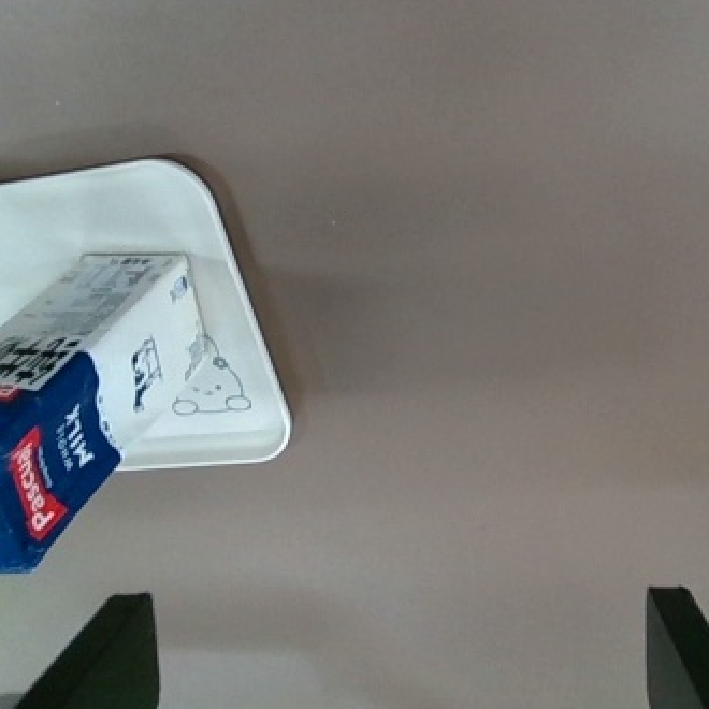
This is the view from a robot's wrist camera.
Give a pixel on the milk, and its distance along the optical axis in mm. -> (31, 415), 378 millimetres
